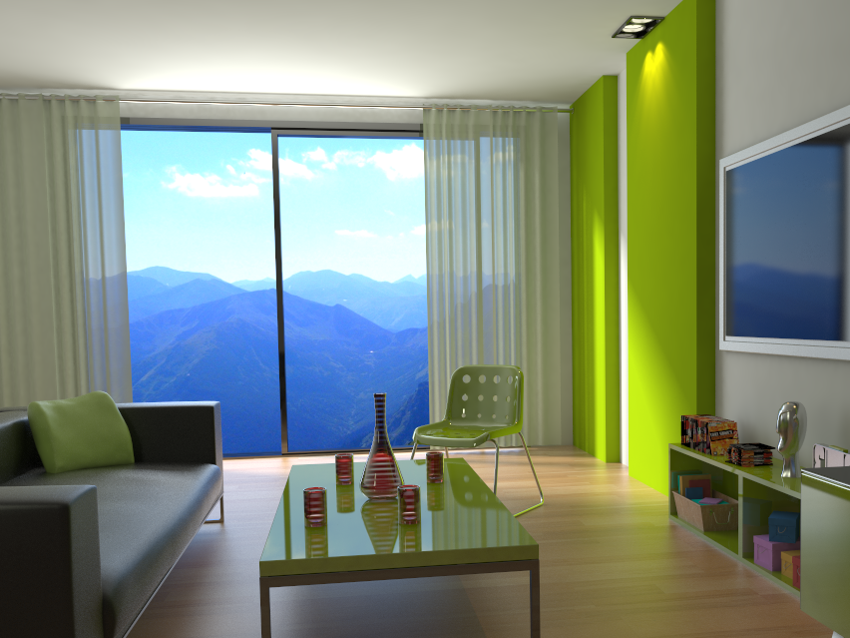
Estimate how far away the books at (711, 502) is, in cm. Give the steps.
Opposite edges: (689, 499), (727, 502)
True span ≈ 17.9 cm
Apparent span = sqrt((727 - 689)^2 + (502 - 499)^2) = 38 px
Focal length ≈ 880 px
Depth = focal length * true span / apparent span = 880 * 17.9 / 38 = 414.5 cm
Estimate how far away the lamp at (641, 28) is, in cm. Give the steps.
Opposite edges: (612, 36), (664, 17)
True span ≈ 31.2 cm
Apparent span = sqrt((664 - 612)^2 + (36 - 17)^2) = 55 px
Depth = focal length * true span / apparent span = 880 * 31.2 / 55 = 499.2 cm
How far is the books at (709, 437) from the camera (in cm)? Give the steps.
Opposite edges: (681, 435), (738, 435)
True span ≈ 27.1 cm
Apparent span = 738 - 681 = 57 px
Depth = focal length * true span / apparent span = 880 * 27.1 / 57 = 418.4 cm
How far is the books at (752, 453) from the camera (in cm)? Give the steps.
Opposite edges: (725, 454), (772, 454)
True span ≈ 20.0 cm
Apparent span = 772 - 725 = 47 px
Depth = focal length * true span / apparent span = 880 * 20.0 / 47 = 374.5 cm
